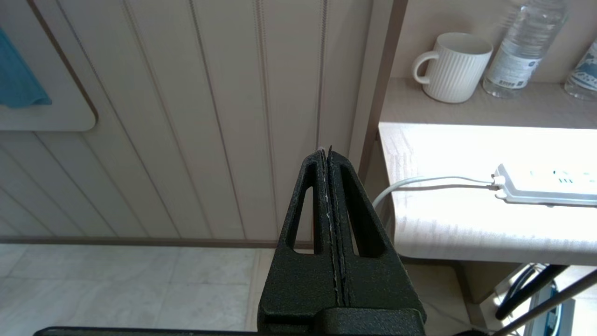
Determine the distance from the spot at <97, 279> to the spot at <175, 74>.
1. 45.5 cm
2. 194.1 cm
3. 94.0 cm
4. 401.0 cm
3.

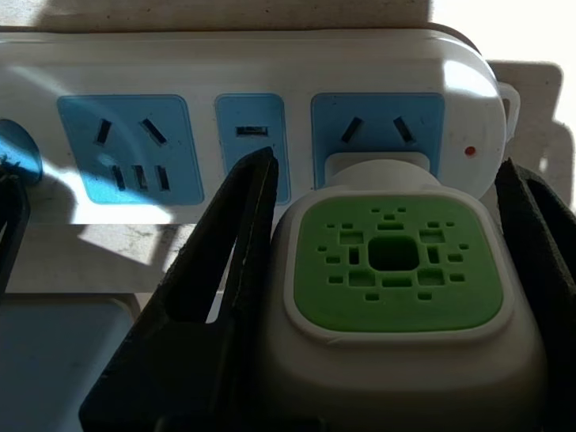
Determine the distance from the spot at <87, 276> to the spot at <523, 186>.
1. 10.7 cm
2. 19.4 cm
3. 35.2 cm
2.

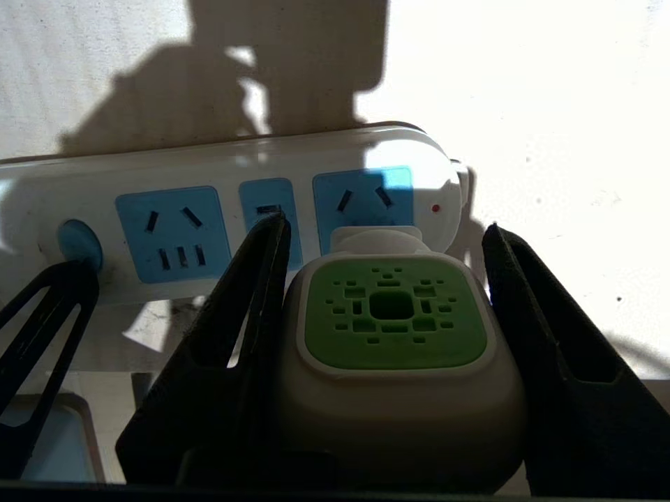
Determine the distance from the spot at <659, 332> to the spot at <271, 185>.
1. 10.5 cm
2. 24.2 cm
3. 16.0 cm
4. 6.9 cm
2.

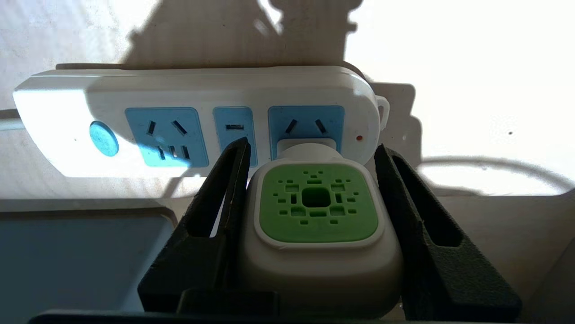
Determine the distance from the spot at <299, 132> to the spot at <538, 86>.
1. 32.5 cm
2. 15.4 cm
2.

